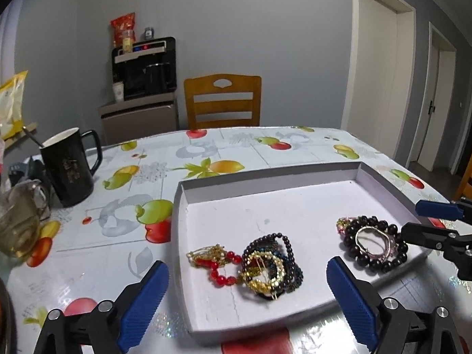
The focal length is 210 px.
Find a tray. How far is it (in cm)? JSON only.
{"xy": [298, 201], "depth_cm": 28.0}
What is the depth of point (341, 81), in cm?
132.0
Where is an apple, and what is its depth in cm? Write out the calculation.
Position in the image: (279, 146)
Edges: (269, 145), (291, 145)
Span in the image = 291 - 269 = 22 px
Actual span ≈ 5.0 cm
Depth = focal length * actual span / span in the image = 210 * 5.0 / 22 = 47.7 cm
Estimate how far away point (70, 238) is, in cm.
20.8
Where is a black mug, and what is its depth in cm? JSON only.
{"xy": [70, 174], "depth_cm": 24.0}
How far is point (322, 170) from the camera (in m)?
0.304
